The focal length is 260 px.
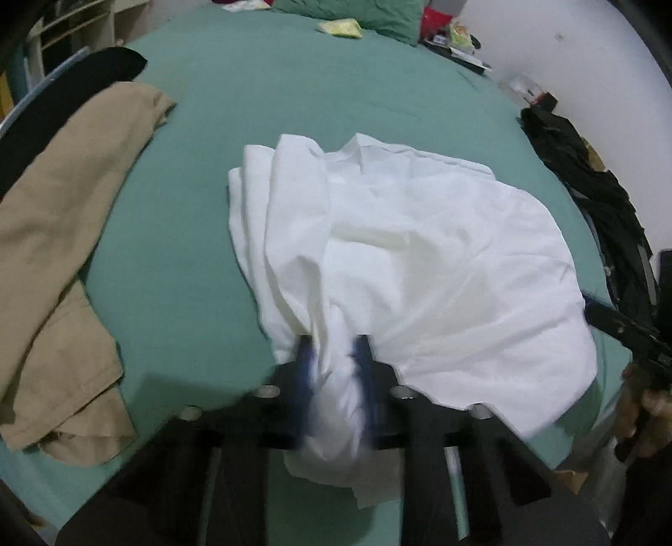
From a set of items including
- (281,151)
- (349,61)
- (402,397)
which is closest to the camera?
(402,397)

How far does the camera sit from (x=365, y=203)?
0.16 m

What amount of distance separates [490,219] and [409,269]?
114 millimetres

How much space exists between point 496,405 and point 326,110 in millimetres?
289

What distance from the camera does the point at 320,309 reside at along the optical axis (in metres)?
0.12

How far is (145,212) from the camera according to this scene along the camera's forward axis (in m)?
0.13

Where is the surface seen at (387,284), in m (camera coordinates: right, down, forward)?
(0.030, 0.005, 0.141)

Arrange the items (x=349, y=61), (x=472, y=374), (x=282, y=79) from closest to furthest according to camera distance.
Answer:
(x=472, y=374)
(x=282, y=79)
(x=349, y=61)

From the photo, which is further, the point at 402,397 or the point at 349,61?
the point at 349,61

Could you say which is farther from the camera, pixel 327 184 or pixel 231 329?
pixel 327 184

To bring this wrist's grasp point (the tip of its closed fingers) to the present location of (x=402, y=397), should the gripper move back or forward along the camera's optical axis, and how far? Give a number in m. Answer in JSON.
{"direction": "back", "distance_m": 0.054}

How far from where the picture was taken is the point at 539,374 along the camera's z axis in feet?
0.45

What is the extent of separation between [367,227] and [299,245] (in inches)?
1.72

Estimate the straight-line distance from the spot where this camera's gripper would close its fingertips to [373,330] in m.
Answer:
0.02

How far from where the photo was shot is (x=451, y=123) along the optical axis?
30.3 centimetres

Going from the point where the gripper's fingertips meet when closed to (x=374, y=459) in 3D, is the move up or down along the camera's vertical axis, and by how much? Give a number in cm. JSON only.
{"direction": "down", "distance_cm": 4.3}

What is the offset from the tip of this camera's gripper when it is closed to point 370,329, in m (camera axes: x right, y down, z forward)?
(0.020, -0.007, -0.001)

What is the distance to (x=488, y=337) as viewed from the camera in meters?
0.14

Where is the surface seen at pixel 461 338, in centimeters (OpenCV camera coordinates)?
(7.6, 3.7, 13.6)

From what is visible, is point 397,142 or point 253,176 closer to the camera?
point 253,176

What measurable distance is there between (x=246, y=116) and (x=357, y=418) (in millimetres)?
240

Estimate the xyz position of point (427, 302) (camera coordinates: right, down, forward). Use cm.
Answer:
(5.4, 1.5, 14.1)

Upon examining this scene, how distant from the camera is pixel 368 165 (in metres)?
0.18

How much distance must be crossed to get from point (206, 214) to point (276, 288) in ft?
0.22

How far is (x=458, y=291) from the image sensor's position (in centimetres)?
14.7

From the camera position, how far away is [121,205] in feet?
0.41

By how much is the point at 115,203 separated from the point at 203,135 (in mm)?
90
